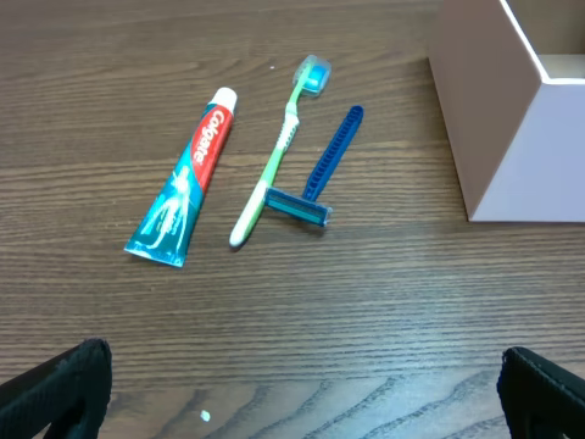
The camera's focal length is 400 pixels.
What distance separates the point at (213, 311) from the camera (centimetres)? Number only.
21.8
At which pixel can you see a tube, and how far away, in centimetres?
(189, 177), 25.7 centimeters
